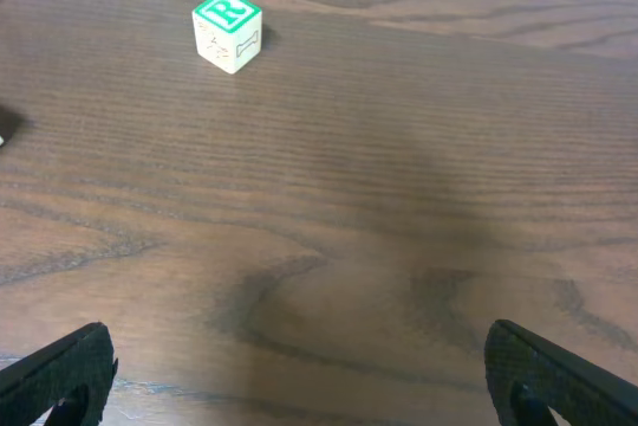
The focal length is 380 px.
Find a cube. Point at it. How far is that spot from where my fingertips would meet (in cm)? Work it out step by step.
Where the fingertips would meet: at (292, 352), depth ~ 9.5 cm
Cube: at (227, 19), depth ~ 21.8 cm
Forward = object depth - fingertip depth = 21.8 - 9.5 = 12.3 cm
Right of the fingertips ~ -3.7 cm
Down from the fingertips ~ -14.4 cm
Straight-line distance = sqrt(forward**2 + right**2 + down**2) = sqrt(12.3**2 + (-3.7)**2 + (-14.4)**2) = 19.3 cm
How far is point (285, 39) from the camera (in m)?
0.258
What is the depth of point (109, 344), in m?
0.097
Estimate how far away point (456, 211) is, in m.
0.213
